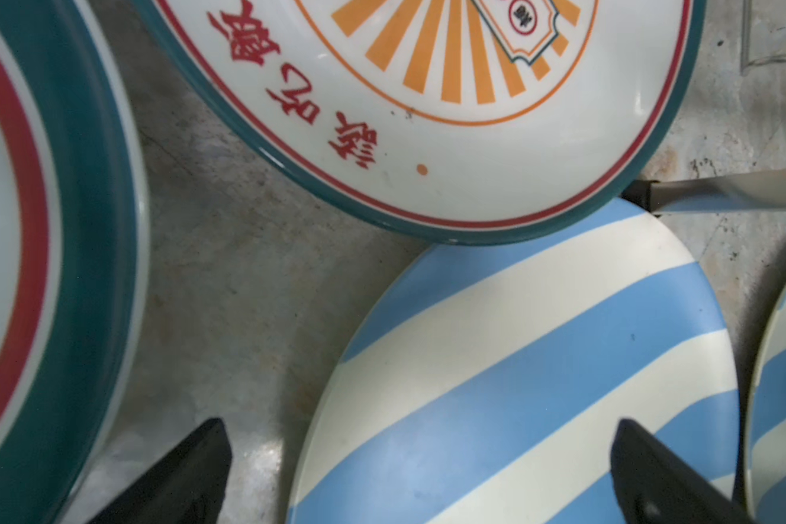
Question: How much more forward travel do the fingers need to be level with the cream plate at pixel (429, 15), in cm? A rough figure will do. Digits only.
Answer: 8

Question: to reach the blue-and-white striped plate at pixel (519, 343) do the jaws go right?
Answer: Yes

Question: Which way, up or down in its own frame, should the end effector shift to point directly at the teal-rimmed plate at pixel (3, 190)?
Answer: up

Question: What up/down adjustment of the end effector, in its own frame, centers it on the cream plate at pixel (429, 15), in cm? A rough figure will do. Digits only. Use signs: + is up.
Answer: 8

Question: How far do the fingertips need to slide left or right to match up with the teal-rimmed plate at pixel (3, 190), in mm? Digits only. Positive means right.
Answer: -95

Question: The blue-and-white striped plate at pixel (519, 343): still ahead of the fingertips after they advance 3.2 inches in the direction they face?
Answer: No

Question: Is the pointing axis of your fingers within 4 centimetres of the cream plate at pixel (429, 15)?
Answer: No

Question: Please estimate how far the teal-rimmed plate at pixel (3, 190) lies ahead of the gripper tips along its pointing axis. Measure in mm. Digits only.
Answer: 24

